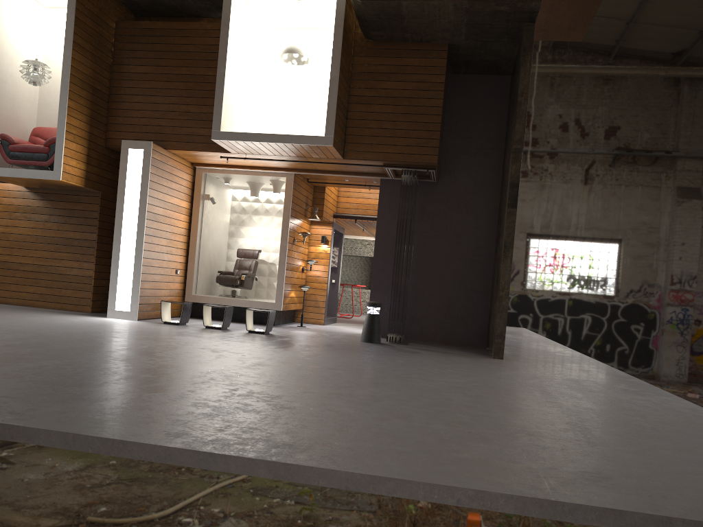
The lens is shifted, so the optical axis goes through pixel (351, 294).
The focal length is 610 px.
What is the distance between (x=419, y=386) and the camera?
19.4ft

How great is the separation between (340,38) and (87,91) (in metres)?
4.53

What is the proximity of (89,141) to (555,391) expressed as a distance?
28.7 feet

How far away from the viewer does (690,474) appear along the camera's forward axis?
3.51m

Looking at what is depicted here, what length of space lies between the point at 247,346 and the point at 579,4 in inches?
426

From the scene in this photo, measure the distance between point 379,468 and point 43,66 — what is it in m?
10.1

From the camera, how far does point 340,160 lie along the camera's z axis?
34.3 feet

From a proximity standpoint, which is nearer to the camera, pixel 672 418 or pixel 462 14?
pixel 672 418

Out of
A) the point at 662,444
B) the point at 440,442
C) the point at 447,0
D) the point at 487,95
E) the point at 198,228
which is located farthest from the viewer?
the point at 198,228

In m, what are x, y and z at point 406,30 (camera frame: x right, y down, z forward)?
(0.88, -4.22, 9.74)

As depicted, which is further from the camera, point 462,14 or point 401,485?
point 462,14

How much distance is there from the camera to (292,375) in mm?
5924

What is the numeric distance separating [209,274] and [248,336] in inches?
154

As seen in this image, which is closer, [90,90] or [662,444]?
[662,444]

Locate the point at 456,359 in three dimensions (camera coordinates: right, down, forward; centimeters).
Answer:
(152, 95, 880)

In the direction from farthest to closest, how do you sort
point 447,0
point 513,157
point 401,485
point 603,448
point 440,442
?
point 513,157 > point 447,0 > point 603,448 > point 440,442 > point 401,485

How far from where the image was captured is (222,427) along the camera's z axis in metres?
3.64

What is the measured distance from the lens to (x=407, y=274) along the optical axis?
34.8 feet

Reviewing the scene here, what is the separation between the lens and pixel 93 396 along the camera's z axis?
4.18m

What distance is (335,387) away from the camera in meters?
5.43

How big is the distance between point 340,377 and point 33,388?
2.79 metres

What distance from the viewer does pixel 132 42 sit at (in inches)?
433

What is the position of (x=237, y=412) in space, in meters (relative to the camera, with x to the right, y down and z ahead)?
(-0.76, 0.79, 4.08)
